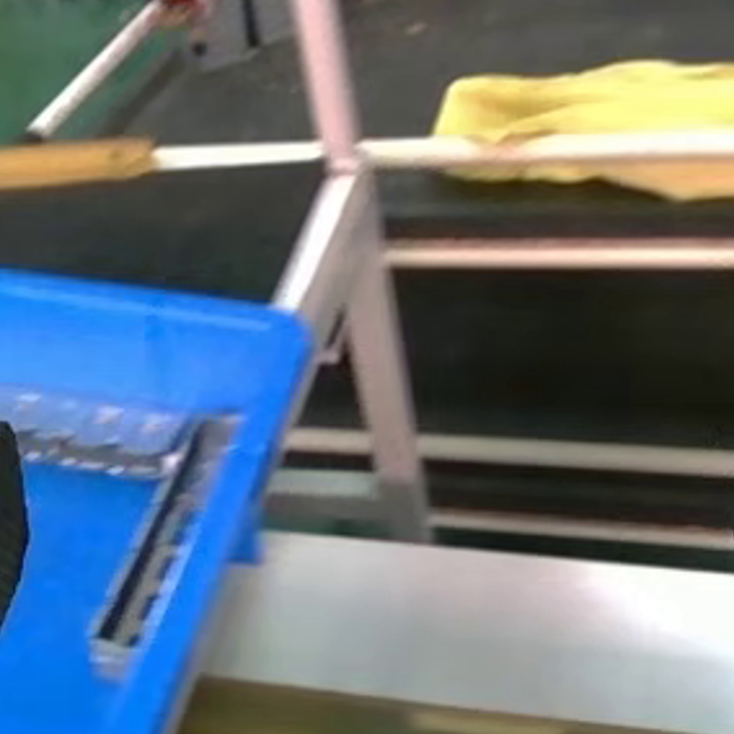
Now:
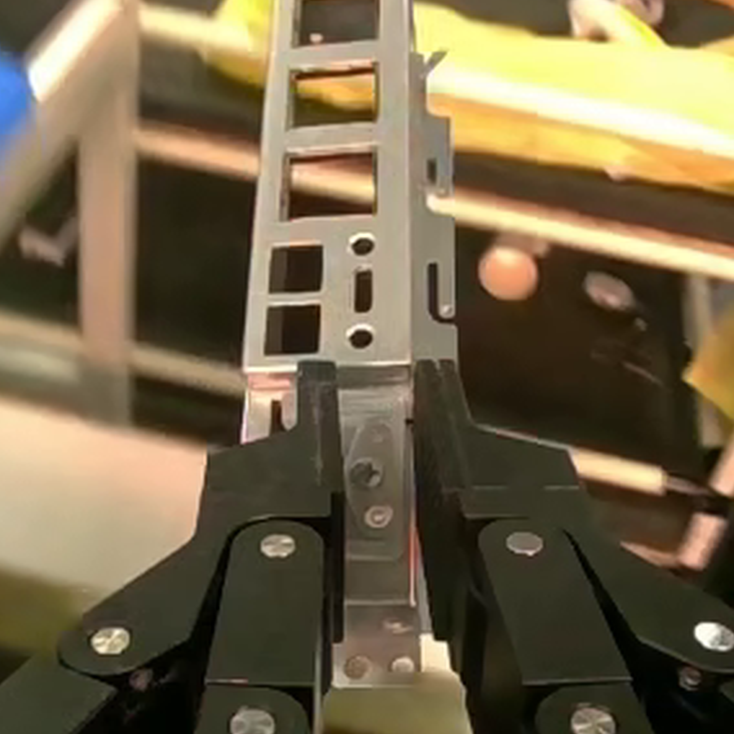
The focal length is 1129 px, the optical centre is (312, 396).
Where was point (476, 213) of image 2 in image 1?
[725, 256]
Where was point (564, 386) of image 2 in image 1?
out of view
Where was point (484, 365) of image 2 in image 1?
out of view
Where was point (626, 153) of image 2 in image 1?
out of view
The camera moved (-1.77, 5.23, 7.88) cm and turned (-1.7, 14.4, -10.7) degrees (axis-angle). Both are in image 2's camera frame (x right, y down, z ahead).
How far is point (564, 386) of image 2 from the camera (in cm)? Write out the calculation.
Same point in image 1: out of view, so can't triangulate
Depth ~ 135.2 cm
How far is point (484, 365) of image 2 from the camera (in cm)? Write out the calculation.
Same point in image 1: out of view, so can't triangulate
Depth ~ 135.5 cm
